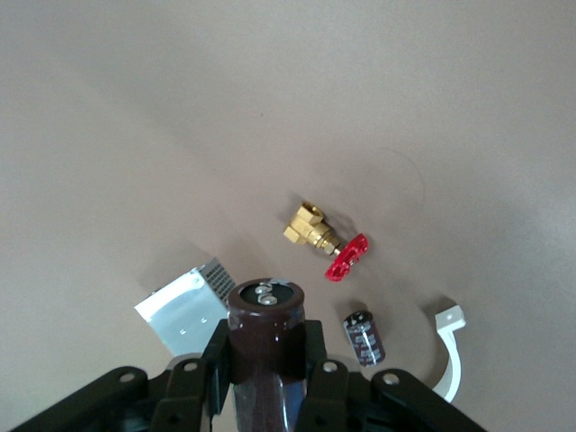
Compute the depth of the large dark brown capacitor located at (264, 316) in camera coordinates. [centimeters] 12.9 cm
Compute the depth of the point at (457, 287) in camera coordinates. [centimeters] 32.4 cm
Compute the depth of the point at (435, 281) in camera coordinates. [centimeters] 32.8 cm
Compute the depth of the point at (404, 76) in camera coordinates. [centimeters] 28.2 cm
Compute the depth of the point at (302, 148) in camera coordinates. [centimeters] 32.0 cm
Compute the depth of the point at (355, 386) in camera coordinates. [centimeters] 11.3 cm
